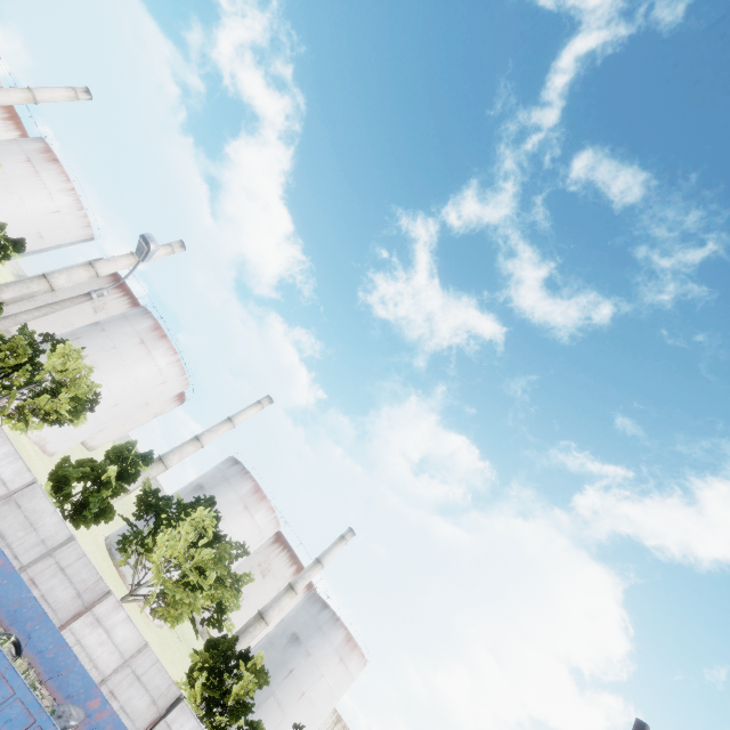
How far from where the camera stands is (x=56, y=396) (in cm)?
2045

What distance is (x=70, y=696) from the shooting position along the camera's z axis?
1359cm

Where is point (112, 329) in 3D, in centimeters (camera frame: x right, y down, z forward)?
(-3145, -447, 4544)

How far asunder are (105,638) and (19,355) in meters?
13.7

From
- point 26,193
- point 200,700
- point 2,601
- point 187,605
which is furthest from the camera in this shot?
point 26,193

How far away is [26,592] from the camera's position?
44.6ft

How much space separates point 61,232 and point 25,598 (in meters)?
51.0

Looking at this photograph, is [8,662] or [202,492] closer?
[8,662]

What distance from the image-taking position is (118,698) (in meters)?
16.2

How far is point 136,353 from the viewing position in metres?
45.3

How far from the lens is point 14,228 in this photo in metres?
44.1

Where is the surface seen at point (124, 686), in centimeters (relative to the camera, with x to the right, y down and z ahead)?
(-1082, 1447, 1645)

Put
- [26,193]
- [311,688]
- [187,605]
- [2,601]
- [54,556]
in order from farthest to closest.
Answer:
[311,688]
[26,193]
[187,605]
[54,556]
[2,601]

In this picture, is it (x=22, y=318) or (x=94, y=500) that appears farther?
(x=94, y=500)

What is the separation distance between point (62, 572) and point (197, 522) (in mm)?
6329

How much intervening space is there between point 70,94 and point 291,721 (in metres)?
86.0

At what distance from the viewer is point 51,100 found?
4791 cm

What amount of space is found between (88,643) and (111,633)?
2.74ft

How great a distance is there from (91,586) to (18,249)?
22.1 metres

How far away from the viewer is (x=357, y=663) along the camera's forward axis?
51.4 metres

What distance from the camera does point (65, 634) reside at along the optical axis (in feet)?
51.9

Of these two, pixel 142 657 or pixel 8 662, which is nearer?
pixel 8 662

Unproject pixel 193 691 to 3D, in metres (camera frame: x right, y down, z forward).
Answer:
(-8.91, 16.97, 18.95)
